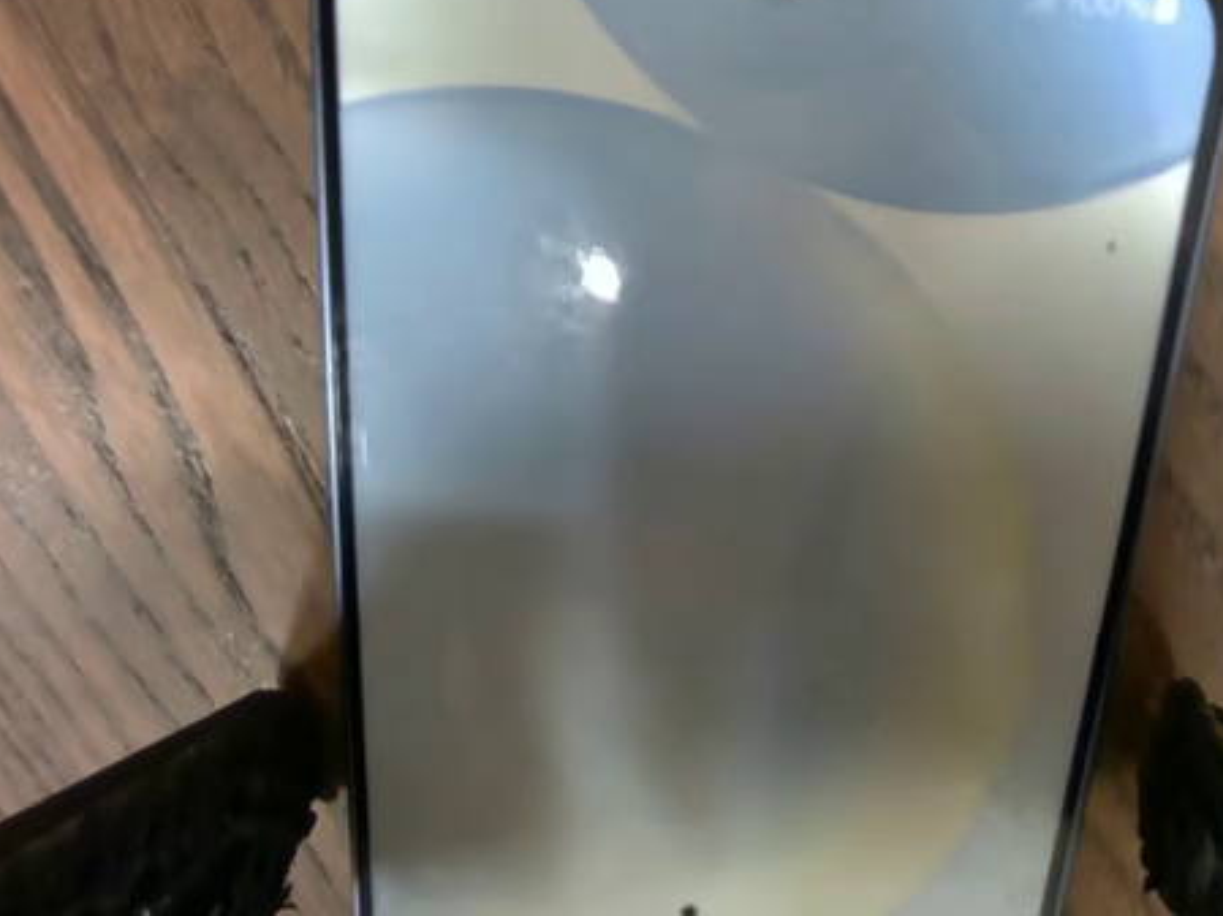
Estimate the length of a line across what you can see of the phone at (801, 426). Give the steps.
Real span ~ 8.3 cm
Endpoints: (332, 426), (1159, 426)
Apparent span = 1159 - 332 = 827 px
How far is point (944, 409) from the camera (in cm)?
8.6
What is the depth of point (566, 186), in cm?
8.0
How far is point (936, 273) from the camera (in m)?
0.08
